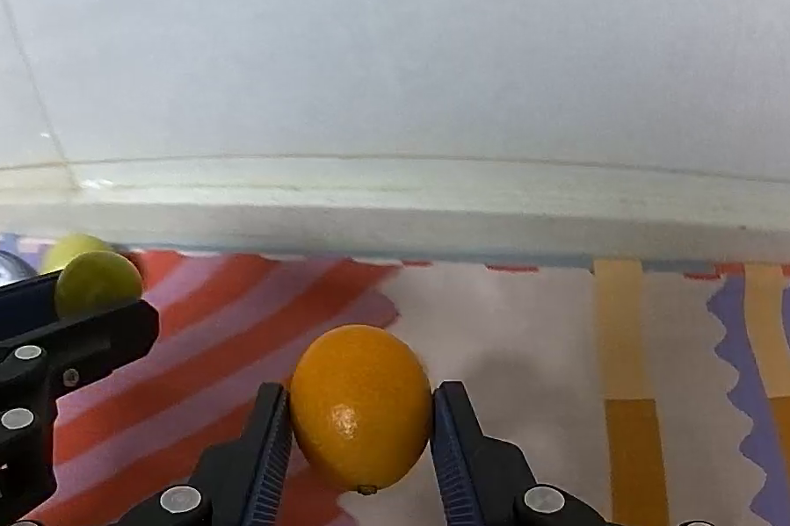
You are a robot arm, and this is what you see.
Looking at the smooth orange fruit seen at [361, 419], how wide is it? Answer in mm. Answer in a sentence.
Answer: The real width of the smooth orange fruit seen at [361, 419] is roughly 35 millimetres.
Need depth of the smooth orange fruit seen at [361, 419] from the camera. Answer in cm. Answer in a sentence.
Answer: In camera coordinates, the smooth orange fruit seen at [361, 419] has a depth of 10.7 centimetres.
